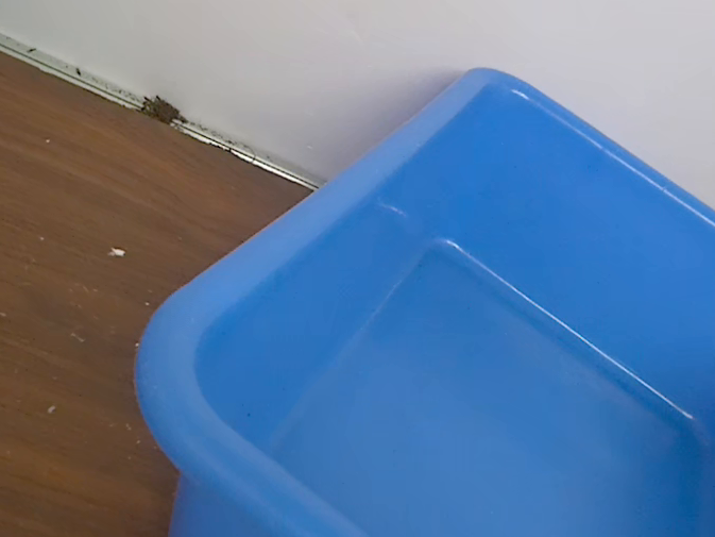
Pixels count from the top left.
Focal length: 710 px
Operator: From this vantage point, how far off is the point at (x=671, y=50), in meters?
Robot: 0.482 meters, roughly.
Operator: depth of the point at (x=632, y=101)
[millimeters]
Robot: Close to 506 millimeters.
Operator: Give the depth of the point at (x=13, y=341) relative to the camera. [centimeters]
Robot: The point at (x=13, y=341) sits about 33.9 centimeters away.
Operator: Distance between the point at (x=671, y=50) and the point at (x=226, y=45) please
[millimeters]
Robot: Close to 313 millimeters.
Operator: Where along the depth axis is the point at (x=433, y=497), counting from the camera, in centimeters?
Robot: 37.2 centimeters.
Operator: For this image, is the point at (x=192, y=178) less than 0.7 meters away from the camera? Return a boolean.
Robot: True
